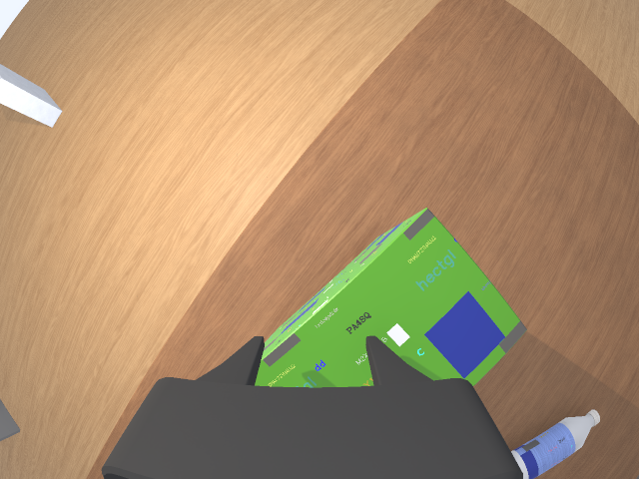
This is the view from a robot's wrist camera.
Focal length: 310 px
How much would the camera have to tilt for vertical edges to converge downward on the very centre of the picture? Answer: 5°
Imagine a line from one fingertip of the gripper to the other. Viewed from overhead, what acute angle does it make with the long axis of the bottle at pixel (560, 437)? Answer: 20°
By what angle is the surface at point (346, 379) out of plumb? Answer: 90°
